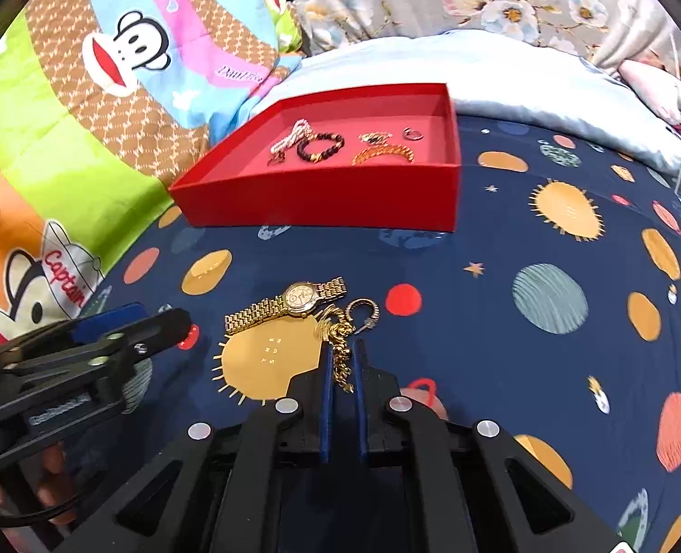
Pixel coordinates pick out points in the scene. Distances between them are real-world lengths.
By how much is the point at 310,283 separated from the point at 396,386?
3.65 inches

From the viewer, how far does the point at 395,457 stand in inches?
2.53

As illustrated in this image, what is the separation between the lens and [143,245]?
0.261 meters

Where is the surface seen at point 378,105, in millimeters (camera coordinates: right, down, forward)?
(50, -225, 322)

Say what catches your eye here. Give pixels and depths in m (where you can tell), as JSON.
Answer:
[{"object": "gold watch", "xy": [300, 296], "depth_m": 0.162}, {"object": "red tray", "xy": [319, 203], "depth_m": 0.186}, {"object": "gold chain", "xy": [341, 362]}, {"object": "small hoop", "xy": [364, 310]}]

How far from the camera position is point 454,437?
66 mm

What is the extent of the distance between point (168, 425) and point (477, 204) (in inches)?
9.95

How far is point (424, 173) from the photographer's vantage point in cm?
14.5

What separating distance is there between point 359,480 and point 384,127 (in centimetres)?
34.2

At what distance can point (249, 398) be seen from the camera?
131mm

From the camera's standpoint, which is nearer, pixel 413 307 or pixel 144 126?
pixel 413 307

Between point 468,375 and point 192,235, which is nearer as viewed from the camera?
point 468,375

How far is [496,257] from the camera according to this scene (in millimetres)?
153

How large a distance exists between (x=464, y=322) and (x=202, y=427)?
0.124m

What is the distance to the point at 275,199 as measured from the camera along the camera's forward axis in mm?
193

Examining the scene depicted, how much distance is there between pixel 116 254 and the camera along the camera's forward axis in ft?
0.883

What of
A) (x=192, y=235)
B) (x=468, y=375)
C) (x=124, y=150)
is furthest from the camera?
(x=124, y=150)

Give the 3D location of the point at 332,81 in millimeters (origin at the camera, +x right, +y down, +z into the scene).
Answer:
(-14, -343, 410)
